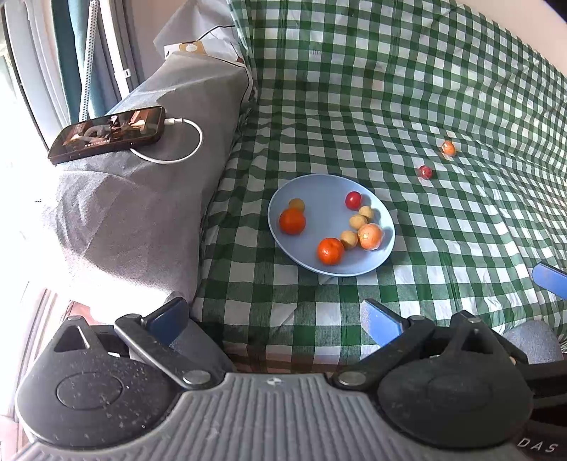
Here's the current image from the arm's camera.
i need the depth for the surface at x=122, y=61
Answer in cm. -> roughly 54.5 cm
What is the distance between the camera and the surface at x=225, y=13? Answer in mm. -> roughly 491 mm
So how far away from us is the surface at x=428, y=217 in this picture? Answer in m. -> roughly 0.429 m
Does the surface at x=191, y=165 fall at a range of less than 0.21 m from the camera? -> no
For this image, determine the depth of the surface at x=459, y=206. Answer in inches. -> roughly 17.9 in
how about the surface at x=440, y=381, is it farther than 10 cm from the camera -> no
